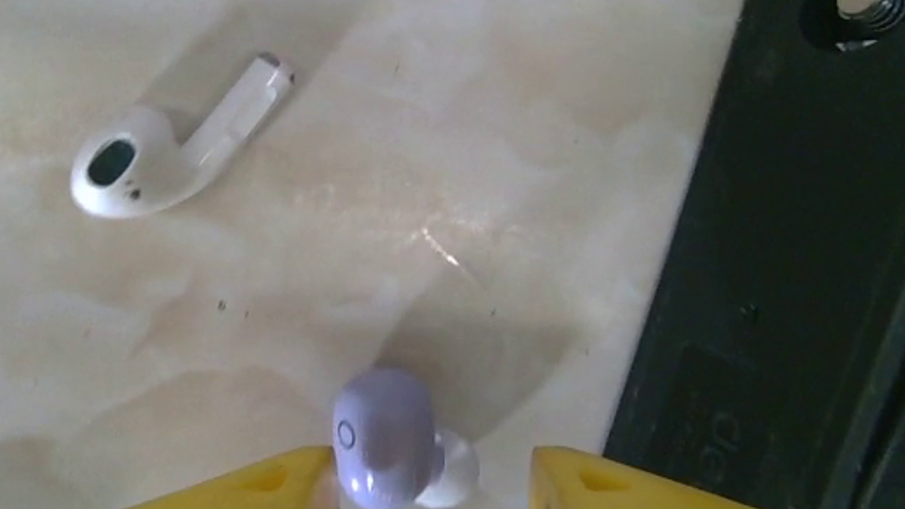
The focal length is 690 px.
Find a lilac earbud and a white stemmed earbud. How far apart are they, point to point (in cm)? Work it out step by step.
Lilac earbud: at (384, 441), depth ≈ 10.1 cm
White stemmed earbud: at (172, 144), depth ≈ 9.0 cm
Gap across the image ≈ 5.0 cm
Depth gap = 10.1 - 9.0 = 1.1 cm
Straight-line distance = sqrt(gap across the image^2 + depth gap^2) = sqrt(5.0^2 + 1.1^2) = 5.1 cm
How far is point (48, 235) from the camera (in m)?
0.095
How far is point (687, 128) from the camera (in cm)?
12.4
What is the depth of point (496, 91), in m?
0.112
